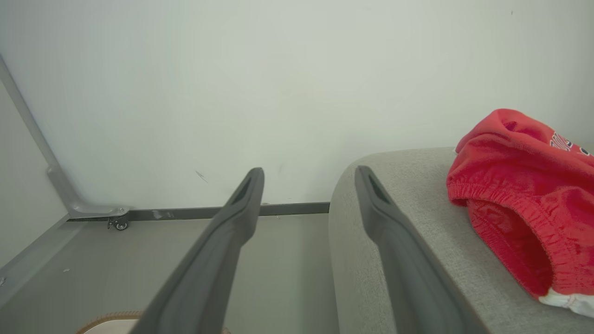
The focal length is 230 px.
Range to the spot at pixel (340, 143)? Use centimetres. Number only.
71.5
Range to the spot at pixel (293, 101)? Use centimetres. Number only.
65.0
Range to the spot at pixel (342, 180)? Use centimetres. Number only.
48.2
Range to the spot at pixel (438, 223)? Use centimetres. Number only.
27.6
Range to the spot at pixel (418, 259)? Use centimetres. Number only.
6.8
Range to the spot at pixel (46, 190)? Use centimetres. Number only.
72.5
